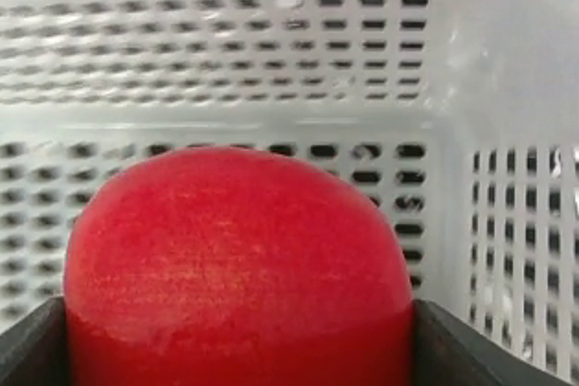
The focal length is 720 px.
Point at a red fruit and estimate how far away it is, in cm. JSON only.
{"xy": [238, 291], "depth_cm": 11.9}
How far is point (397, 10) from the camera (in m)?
0.178
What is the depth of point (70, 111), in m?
0.271
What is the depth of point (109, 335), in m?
0.123
